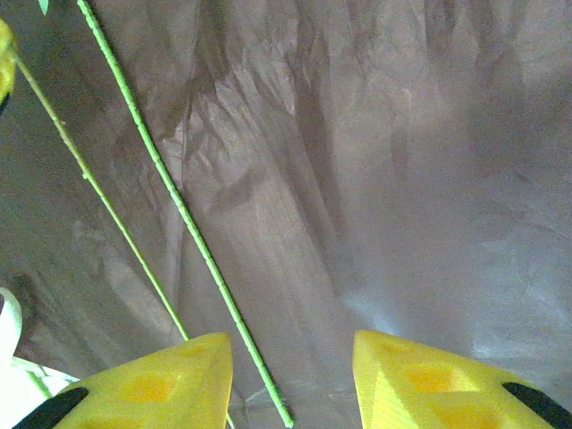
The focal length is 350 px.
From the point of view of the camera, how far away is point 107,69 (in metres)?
0.240

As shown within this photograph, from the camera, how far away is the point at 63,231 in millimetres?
317

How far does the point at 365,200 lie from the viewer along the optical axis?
194 millimetres

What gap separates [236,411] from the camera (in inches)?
11.53

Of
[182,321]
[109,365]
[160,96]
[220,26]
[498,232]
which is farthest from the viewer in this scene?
[109,365]

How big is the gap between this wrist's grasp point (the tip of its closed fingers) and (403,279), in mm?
123

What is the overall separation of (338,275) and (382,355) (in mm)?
141

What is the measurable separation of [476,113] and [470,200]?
0.138 feet

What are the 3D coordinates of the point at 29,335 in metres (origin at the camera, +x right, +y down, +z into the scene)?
(-0.307, 0.143, 0.408)

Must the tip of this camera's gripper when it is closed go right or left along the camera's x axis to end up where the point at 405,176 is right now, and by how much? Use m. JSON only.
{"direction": "right", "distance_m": 0.060}

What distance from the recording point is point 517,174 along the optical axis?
6.33 inches

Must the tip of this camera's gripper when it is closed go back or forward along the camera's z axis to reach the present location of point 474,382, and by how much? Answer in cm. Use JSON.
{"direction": "back", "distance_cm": 3.0}

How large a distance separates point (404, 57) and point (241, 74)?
0.090 m

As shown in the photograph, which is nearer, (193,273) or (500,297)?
(500,297)

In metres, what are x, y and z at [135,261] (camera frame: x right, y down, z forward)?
(-0.127, 0.039, 0.289)

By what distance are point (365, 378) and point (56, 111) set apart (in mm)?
304

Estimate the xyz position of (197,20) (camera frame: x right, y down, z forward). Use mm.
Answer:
(-53, -114, 202)

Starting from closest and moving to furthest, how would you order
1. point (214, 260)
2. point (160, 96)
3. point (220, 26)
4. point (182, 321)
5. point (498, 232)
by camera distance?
point (498, 232) < point (220, 26) < point (160, 96) < point (214, 260) < point (182, 321)

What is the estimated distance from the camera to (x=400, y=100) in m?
0.172

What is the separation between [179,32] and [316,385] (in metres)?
0.251

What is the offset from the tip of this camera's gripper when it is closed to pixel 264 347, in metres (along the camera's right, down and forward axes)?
(-0.019, 0.063, 0.165)

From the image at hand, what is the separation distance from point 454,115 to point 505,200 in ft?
0.156

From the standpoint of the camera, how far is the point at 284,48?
18.7 cm

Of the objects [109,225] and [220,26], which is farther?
[109,225]

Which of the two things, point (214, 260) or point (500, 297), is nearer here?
point (500, 297)

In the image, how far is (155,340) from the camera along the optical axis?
0.310 metres

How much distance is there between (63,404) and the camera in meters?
0.059
